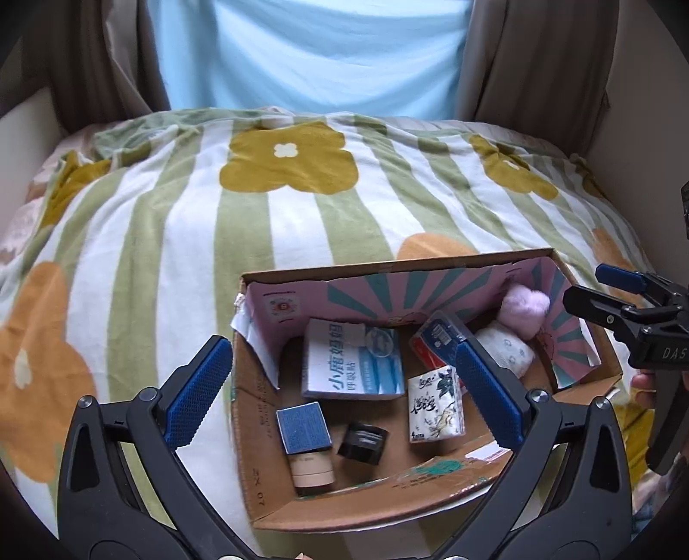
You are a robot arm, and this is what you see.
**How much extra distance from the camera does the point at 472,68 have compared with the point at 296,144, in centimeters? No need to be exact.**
~18 cm

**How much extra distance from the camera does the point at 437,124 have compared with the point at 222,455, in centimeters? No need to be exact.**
~54 cm

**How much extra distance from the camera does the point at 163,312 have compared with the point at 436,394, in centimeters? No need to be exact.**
~3 cm

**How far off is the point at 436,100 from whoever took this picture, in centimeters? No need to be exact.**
~85 cm

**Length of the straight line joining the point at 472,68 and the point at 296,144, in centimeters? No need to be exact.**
~71 cm

